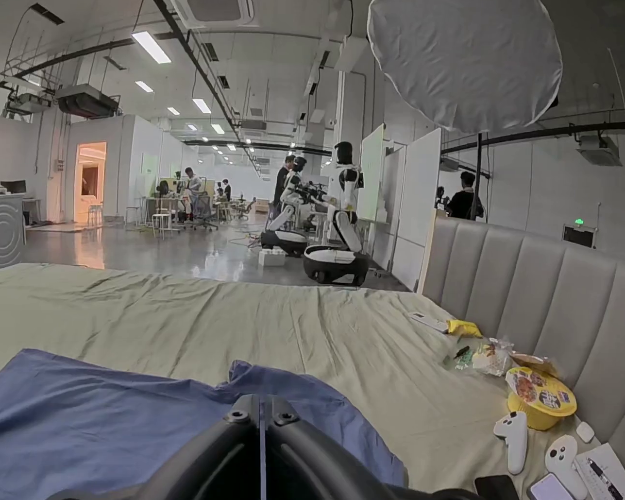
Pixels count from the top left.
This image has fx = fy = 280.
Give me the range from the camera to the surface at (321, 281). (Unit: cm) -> It's roughly 292.0 centimeters from the lens.
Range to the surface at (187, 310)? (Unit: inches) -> Looks like 27.5 inches.
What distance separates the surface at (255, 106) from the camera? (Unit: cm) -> I'd estimate 700.2 centimeters.
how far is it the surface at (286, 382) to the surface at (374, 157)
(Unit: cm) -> Around 412.5 centimeters, point to point.
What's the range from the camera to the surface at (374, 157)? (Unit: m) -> The camera is 4.069 meters from the surface at (374, 157).
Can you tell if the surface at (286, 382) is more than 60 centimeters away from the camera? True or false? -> False.
